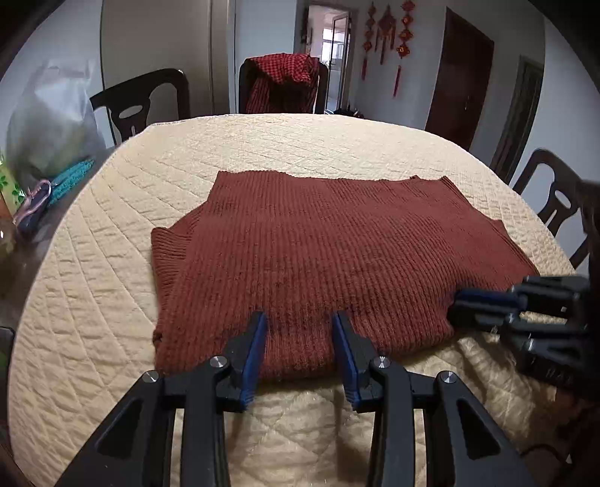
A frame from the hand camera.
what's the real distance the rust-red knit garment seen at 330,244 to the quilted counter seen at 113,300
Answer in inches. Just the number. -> 6.7
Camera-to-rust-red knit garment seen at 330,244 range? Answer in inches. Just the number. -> 6.2
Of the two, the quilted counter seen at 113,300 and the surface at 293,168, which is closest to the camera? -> quilted counter seen at 113,300
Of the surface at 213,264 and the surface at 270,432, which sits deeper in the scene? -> surface at 213,264
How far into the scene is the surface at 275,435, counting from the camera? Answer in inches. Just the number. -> 3.5
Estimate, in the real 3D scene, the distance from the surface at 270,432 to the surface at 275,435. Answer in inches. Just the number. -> 0.1
